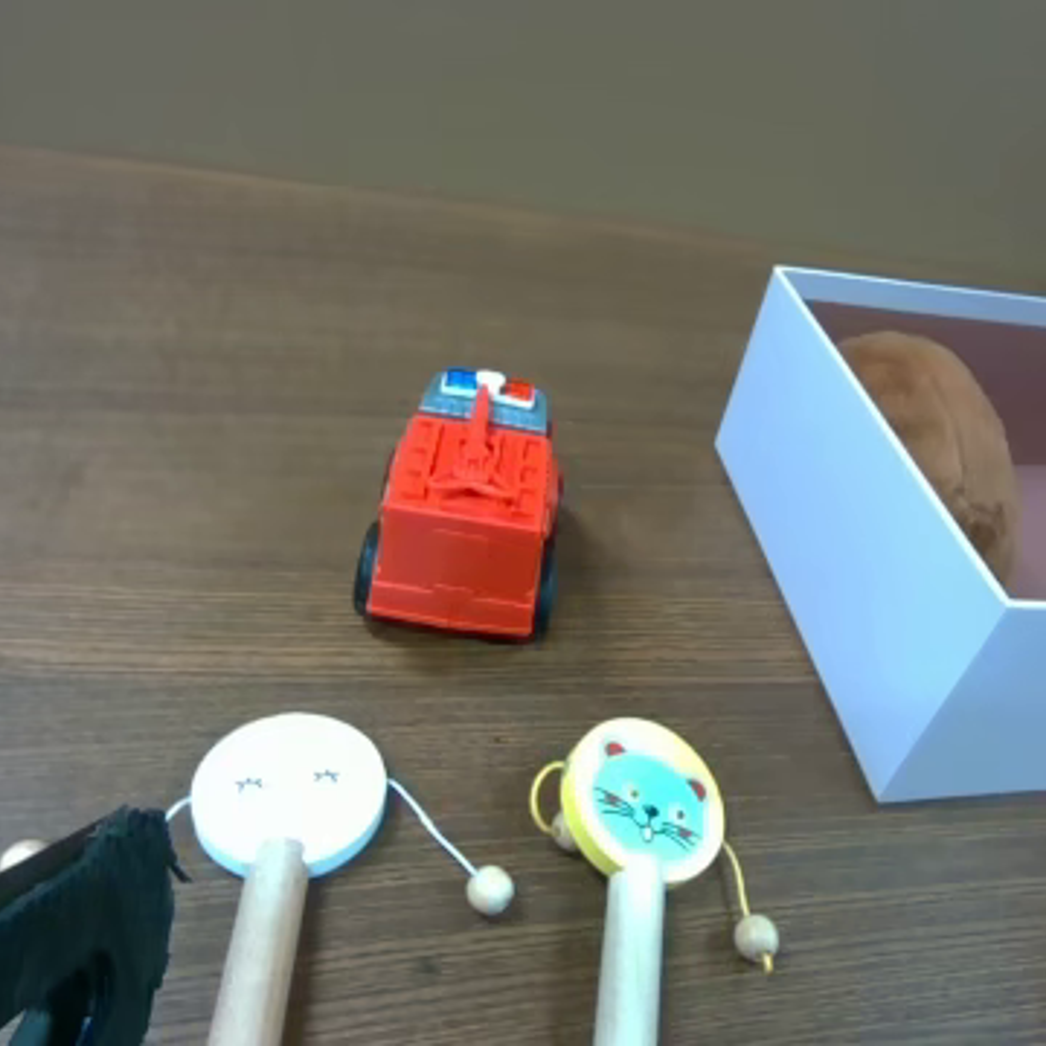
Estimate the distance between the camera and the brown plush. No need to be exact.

Its depth is about 35 cm.

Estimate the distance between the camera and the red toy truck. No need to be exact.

Its depth is about 28 cm.

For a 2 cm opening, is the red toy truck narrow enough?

no

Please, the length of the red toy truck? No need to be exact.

Somewhere around 8 cm.

